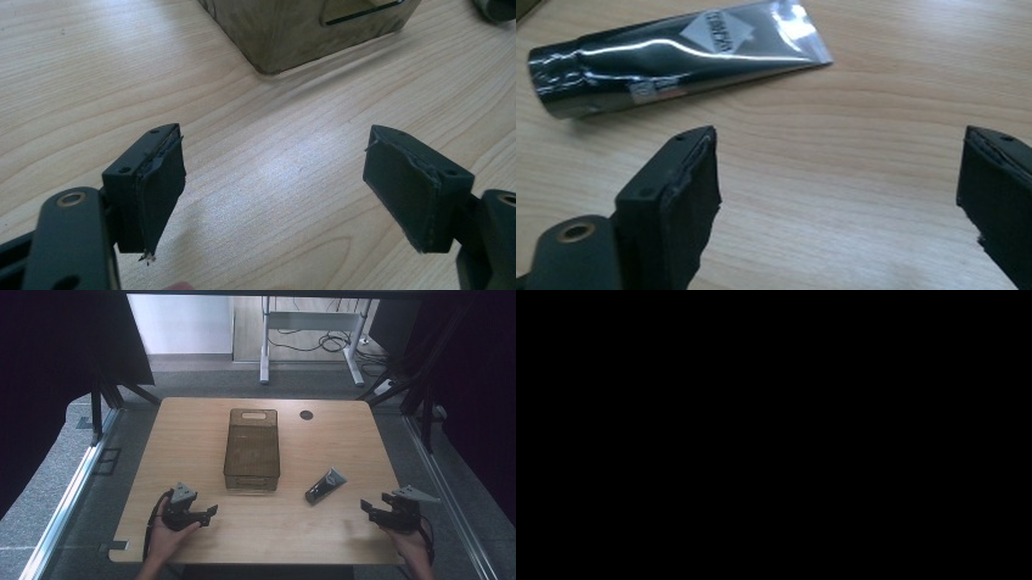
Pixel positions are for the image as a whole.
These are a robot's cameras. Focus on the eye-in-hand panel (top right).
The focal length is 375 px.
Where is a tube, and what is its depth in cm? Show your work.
Pixel: (674, 54)
Opposite edges: (534, 87), (814, 27)
Size in pixels = √((814 - 534)² + (87 - 27)²) = 286 px
Actual size ≈ 14.7 cm
Depth = focal length × actual size / size in pixels = 375 × 14.7 / 286 = 19.3 cm
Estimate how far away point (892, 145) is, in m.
0.177
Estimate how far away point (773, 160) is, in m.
0.178
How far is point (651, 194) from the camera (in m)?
0.068
